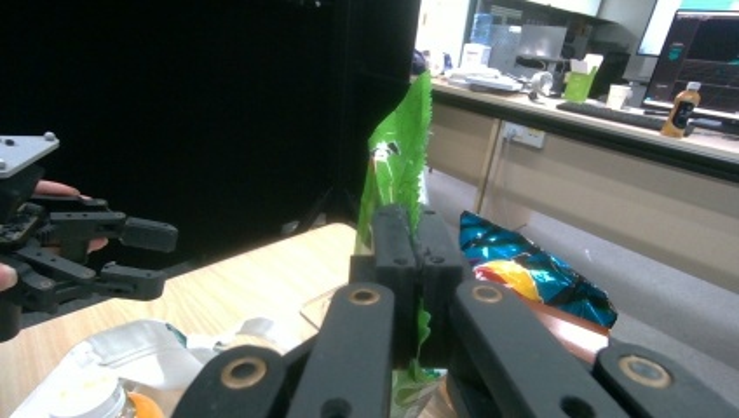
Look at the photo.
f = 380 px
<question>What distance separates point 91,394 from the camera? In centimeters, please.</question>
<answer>18.9cm</answer>
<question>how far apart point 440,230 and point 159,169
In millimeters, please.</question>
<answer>1295mm</answer>
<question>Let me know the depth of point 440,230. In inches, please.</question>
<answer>3.7in</answer>
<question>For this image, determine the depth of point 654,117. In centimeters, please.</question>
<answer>143.2cm</answer>
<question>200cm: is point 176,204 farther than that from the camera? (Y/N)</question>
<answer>N</answer>
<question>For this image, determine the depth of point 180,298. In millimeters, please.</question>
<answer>491mm</answer>
